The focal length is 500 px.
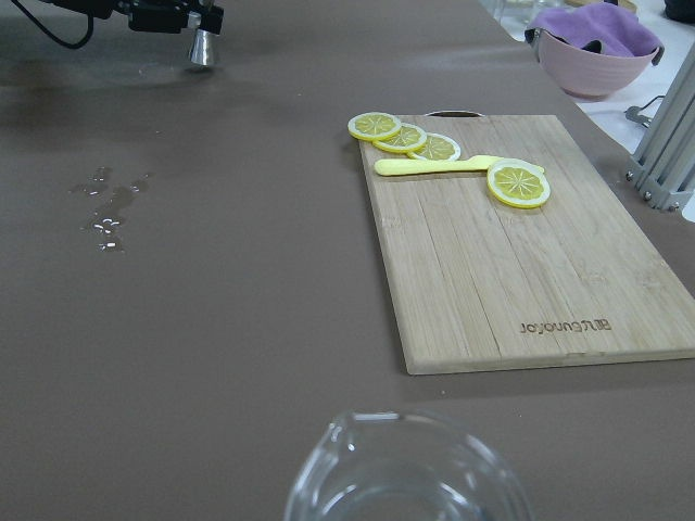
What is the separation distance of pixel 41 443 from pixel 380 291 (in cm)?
25.1

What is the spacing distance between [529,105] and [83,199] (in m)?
0.530

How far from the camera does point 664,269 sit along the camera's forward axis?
1.384ft

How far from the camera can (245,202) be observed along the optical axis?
0.476 meters

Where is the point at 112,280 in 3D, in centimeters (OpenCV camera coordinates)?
(-18.7, 1.7, 39.8)

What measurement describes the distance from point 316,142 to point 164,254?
0.717ft

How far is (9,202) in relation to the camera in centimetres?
45.5

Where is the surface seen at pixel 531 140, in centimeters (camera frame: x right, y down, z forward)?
(20.1, -13.0, 55.2)

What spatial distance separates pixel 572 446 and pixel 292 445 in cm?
18.0

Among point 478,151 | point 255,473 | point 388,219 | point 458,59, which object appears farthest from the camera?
point 458,59

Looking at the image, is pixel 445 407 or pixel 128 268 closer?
pixel 445 407

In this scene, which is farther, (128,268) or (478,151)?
(478,151)

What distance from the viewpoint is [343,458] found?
309 mm

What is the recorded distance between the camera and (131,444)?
307 millimetres

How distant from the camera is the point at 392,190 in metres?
0.473

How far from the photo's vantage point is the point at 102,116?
1.858 ft

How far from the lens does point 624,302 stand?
392 millimetres

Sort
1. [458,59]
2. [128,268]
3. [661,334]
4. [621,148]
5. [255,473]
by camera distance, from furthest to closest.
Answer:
[458,59] → [621,148] → [128,268] → [661,334] → [255,473]

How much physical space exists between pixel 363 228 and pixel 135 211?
0.208 metres

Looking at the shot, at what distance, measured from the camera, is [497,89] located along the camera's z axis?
67.2 cm

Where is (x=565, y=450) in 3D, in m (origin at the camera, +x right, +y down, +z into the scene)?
(0.138, 0.123, 0.321)

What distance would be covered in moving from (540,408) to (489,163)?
0.257 meters

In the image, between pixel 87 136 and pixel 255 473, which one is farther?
pixel 87 136
